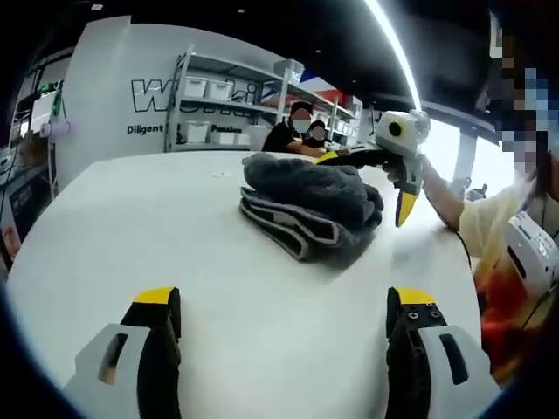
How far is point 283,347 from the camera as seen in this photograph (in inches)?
3.62

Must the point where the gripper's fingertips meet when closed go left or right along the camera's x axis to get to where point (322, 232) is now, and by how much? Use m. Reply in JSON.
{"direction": "right", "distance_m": 0.040}

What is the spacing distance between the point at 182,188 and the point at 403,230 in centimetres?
44.2

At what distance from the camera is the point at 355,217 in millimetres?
187

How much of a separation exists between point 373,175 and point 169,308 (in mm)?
1202

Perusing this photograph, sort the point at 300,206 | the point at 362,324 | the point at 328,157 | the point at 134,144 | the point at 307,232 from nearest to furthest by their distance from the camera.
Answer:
the point at 362,324 → the point at 307,232 → the point at 300,206 → the point at 328,157 → the point at 134,144

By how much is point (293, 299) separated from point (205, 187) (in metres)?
0.304

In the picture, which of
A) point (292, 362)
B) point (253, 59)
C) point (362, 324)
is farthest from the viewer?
point (253, 59)

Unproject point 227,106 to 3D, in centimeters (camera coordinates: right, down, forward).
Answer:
(-86.3, -160.6, 249.5)

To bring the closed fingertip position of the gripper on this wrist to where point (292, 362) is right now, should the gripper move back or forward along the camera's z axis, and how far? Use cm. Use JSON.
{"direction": "back", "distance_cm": 4.2}

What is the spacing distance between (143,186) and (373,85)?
5197 mm

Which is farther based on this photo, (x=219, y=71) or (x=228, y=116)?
(x=228, y=116)

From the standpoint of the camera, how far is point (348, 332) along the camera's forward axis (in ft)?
0.347

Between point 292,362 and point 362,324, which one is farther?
point 362,324

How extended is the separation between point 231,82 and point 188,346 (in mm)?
3185

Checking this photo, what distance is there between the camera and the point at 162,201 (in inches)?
10.33

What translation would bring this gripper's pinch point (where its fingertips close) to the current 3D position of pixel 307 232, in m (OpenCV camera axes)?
(0.026, -0.028, 0.052)

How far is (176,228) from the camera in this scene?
19.8cm

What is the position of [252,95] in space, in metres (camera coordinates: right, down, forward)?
(-0.512, -1.956, 2.725)

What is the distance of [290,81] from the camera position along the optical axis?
2.460 m

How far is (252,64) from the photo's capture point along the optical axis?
240.1 centimetres

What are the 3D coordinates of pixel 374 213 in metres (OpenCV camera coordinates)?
(0.128, 0.006, 0.236)

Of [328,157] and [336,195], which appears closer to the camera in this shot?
[336,195]

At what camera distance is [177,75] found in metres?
1.688

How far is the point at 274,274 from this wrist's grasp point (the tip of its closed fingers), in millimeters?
35

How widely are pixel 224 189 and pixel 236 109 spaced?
2812 millimetres

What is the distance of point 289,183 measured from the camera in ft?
0.715
